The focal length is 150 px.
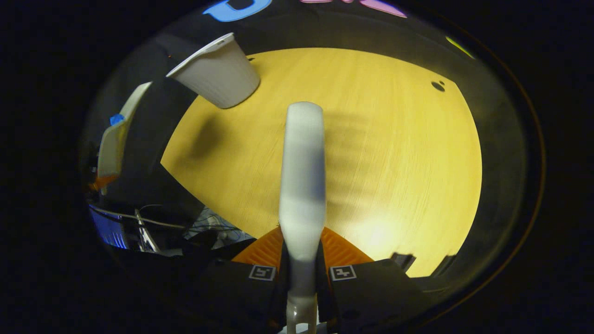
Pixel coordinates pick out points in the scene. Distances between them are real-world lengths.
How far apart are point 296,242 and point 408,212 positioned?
0.241 m

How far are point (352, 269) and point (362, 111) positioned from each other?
31.1 centimetres

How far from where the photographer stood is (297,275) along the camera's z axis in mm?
83

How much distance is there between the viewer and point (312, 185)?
95mm

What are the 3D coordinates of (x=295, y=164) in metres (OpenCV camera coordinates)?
(-0.001, -0.005, 0.098)

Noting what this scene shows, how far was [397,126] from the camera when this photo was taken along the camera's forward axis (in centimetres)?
24.6

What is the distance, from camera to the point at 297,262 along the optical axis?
0.087 meters

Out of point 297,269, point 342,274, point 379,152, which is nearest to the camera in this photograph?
point 342,274

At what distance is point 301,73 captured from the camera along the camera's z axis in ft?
1.075

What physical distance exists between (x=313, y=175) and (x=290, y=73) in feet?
1.314

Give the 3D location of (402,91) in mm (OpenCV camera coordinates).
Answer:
(267, -231, 256)

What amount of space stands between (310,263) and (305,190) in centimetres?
6.2

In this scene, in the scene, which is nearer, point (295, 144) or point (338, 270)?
point (338, 270)

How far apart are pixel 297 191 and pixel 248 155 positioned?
0.807ft

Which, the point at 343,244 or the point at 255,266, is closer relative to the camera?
the point at 255,266

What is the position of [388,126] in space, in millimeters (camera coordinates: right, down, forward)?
(184, -101, 250)

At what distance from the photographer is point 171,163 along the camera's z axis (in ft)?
1.249

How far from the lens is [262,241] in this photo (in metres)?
0.103

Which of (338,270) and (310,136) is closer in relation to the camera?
(338,270)

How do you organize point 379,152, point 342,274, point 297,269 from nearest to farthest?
point 342,274 → point 297,269 → point 379,152

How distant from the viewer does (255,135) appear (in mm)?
315

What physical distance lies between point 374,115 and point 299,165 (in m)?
0.261

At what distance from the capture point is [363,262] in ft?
0.239
